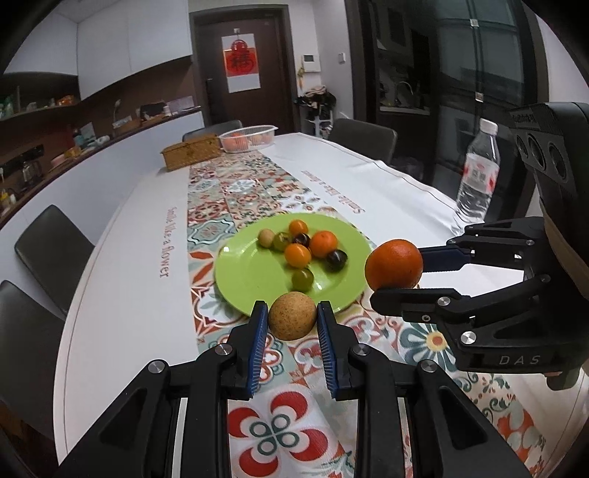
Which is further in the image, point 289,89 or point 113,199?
point 289,89

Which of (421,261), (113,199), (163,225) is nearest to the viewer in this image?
(421,261)

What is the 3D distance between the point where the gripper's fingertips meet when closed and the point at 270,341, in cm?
12.6

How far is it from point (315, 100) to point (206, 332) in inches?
85.05

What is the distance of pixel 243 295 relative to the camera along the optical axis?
0.886 feet

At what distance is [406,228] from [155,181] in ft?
2.896

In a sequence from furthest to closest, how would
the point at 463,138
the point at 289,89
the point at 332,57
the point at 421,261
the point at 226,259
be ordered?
the point at 289,89
the point at 332,57
the point at 463,138
the point at 226,259
the point at 421,261

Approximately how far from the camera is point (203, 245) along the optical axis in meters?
0.385

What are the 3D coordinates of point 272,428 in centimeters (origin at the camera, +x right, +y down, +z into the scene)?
(-1.8, 16.3, 15.9)

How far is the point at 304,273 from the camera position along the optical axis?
272 mm

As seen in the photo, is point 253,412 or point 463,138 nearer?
point 253,412

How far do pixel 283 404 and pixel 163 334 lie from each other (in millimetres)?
176

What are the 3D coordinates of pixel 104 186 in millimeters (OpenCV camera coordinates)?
(-1396, -469, 1204)

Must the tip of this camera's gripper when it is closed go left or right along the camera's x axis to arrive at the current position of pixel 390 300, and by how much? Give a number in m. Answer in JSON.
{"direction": "right", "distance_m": 0.057}

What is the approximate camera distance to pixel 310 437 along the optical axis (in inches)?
5.90

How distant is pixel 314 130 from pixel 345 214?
192.4cm

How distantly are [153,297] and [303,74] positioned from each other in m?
2.395

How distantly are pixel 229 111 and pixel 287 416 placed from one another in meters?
2.423

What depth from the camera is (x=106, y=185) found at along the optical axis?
1243 mm

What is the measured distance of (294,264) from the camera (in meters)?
0.301

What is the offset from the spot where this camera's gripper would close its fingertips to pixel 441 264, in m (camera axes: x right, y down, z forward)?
(0.104, -0.025, 0.002)

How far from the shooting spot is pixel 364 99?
1551 mm

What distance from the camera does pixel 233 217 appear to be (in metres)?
0.450

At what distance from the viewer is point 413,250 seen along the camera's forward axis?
0.410 ft

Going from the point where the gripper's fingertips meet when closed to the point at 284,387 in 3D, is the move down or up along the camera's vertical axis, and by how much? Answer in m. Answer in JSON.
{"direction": "down", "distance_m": 0.100}

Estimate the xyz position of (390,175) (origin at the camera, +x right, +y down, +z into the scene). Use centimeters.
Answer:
(27.5, -20.9, 56.9)

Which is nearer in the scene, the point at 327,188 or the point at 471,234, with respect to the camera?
the point at 471,234
